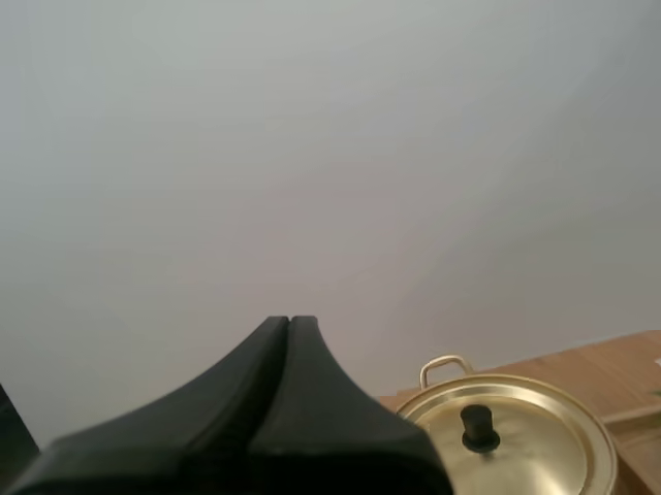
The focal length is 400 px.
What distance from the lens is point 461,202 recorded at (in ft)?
1.55

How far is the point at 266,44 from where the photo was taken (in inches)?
17.08

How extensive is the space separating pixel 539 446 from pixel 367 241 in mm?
270

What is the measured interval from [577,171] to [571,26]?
0.16 meters

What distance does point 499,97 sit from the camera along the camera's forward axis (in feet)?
1.46

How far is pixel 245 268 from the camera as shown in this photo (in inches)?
19.37

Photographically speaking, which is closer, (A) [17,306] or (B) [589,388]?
(B) [589,388]

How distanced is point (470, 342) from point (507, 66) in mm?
330

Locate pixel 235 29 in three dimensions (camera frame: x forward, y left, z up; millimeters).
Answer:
(430, 110, 234)

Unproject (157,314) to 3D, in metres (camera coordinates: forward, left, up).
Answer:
(0.507, 0.229, -0.086)

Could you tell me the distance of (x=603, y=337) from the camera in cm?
50.7

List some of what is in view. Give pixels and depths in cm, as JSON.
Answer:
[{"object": "pot", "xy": [507, 438], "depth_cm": 30.2}]

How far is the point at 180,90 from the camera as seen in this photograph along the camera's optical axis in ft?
1.46

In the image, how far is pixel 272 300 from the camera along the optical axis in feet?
1.65

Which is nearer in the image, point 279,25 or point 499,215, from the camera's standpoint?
point 279,25

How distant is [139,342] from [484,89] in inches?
20.51

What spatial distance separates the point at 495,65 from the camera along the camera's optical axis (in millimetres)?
437
